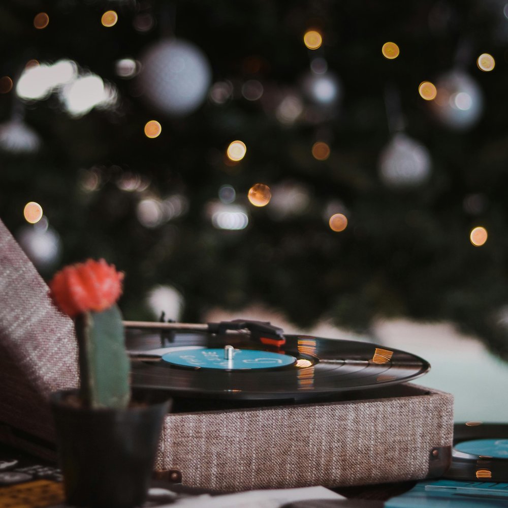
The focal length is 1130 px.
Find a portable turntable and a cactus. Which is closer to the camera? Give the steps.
Portable turntable: pixel (287, 406), depth ≈ 76.5 cm
Cactus: pixel (96, 330), depth ≈ 59.5 cm
Depths: 59.5 < 76.5
Closer to the camera: cactus
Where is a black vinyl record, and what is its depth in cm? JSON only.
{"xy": [261, 380], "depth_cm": 78.7}
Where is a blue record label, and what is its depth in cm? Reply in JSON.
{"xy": [228, 364], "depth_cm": 86.2}
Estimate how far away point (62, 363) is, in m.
0.715
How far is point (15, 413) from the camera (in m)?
0.774
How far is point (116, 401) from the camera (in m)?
0.600
